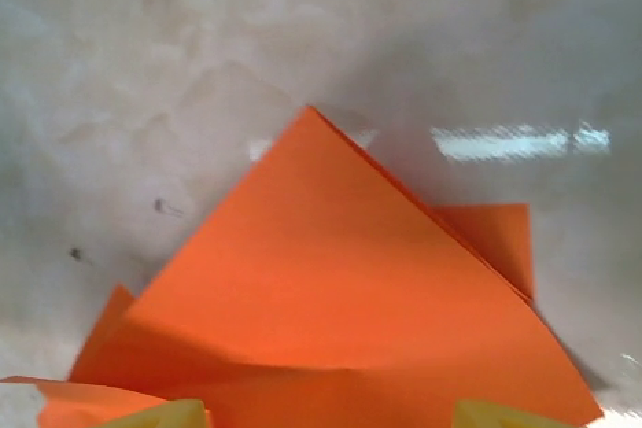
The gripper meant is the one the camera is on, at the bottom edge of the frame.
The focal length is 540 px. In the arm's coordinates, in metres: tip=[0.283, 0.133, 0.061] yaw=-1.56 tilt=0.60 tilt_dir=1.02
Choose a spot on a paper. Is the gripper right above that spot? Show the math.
Paper: pixel (331, 312)
Where the gripper would land: (428, 334)
Error right in the picture ~ -0.026 m
Error up in the picture ~ 0.003 m
Picture right, in the arm's axes = (cos(yaw), sin(yaw)) = (cos(-1.56), sin(-1.56)) = (0.011, -1.000)
Picture up, in the arm's axes = (-sin(yaw), cos(yaw)) = (1.000, 0.011)
Move = error right * picture right + error up * picture up = -0.026 * (0.011, -1.000) + 0.003 * (1.000, 0.011) = (0.003, 0.026) m
Goal = tip + move = (0.283, 0.133) + (0.003, 0.026) = (0.286, 0.159) m
Length of the move = sqrt(0.003**2 + 0.026**2) = 0.026 m
Lined up (within 0.02 m)? 0.026 >= 0.02, so no
